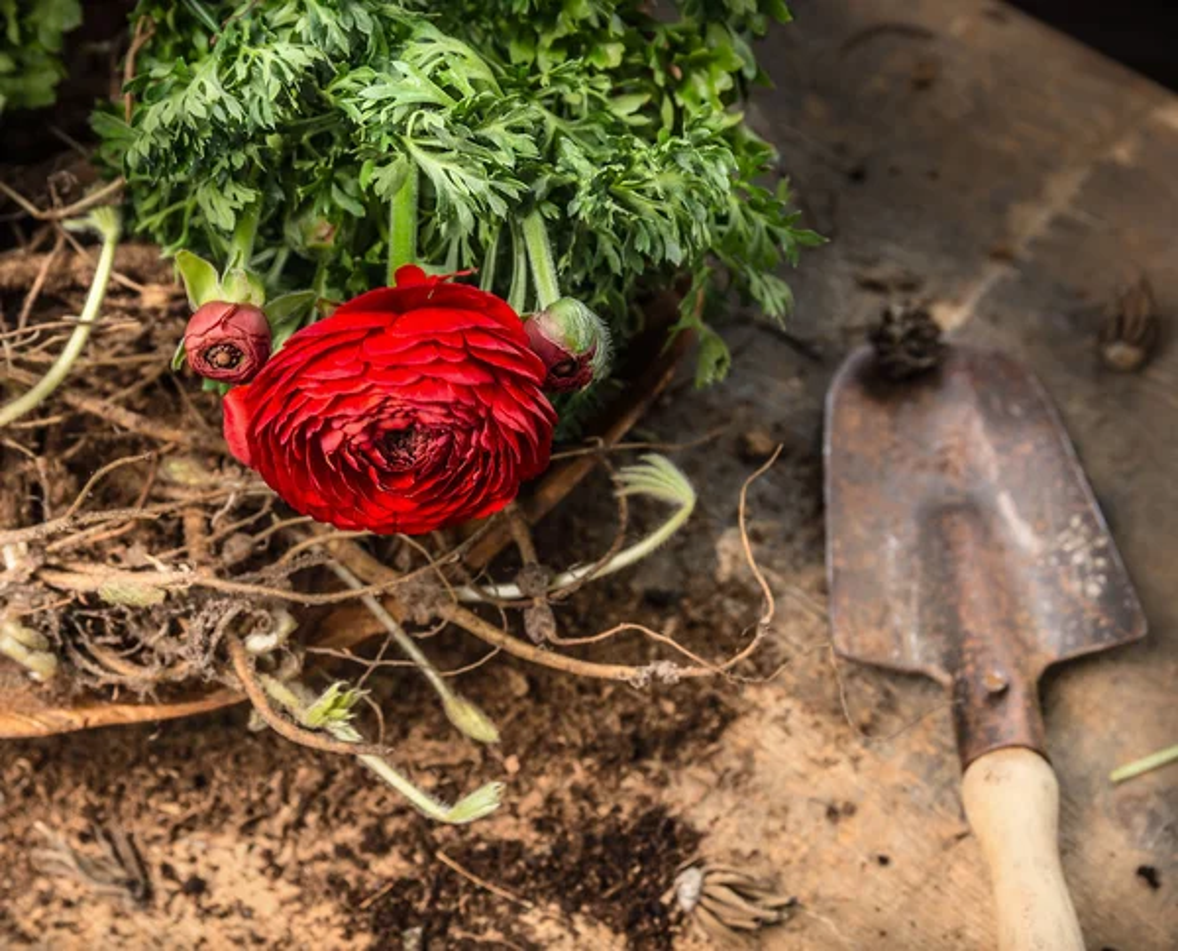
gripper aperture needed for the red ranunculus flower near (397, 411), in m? about 0.066m
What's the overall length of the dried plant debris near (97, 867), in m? about 0.030m
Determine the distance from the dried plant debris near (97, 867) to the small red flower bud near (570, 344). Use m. about 0.199m
